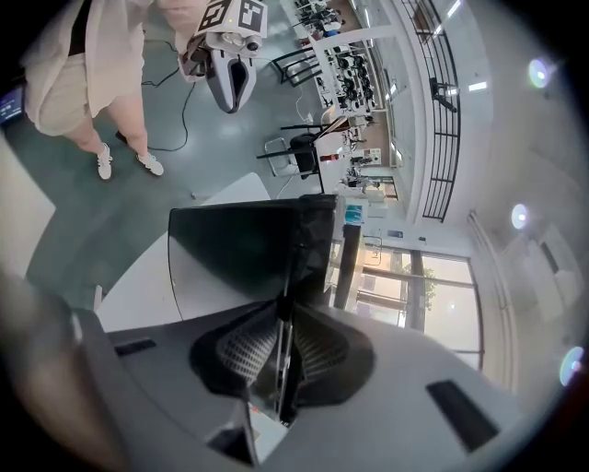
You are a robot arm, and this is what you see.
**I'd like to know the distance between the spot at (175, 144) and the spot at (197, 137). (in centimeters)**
21 cm

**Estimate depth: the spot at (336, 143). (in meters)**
1.82 m

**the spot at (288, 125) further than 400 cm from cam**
no

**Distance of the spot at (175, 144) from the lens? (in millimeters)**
806 mm

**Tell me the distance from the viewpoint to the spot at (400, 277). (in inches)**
113 in

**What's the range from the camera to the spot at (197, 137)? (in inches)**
37 in

